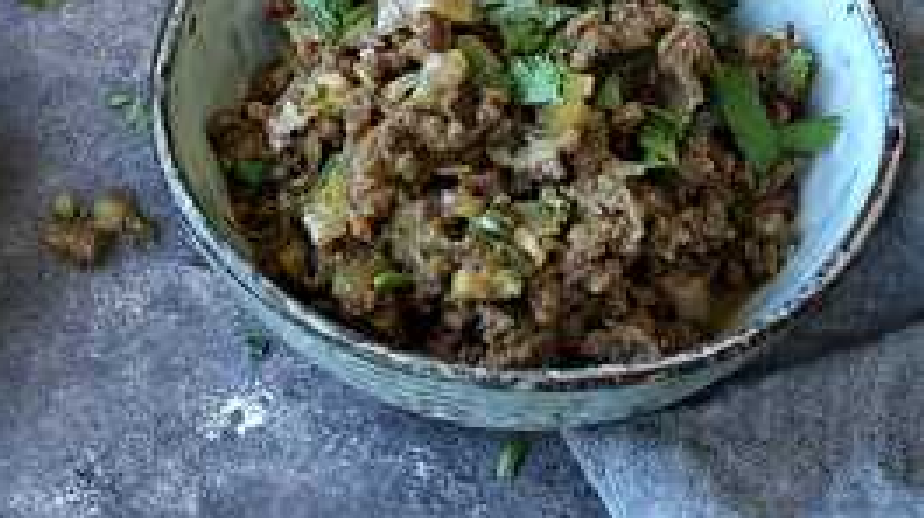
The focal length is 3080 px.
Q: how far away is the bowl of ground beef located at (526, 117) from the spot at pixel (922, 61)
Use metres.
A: Roughly 0.105 m
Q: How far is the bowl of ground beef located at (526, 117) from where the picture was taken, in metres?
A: Roughly 0.649 m
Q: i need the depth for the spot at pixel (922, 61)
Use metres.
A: Roughly 0.698 m
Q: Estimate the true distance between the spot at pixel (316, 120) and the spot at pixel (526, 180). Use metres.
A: Roughly 0.049 m
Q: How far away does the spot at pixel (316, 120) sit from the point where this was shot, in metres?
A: Roughly 0.660 m
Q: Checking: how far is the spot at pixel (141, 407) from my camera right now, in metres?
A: Roughly 0.676 m
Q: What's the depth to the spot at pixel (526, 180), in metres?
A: Roughly 0.640 m
